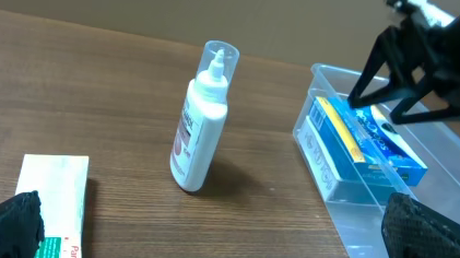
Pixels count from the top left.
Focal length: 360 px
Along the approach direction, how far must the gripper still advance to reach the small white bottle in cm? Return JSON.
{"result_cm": 17.9}
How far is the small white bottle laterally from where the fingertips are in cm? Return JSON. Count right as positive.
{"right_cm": -0.7}
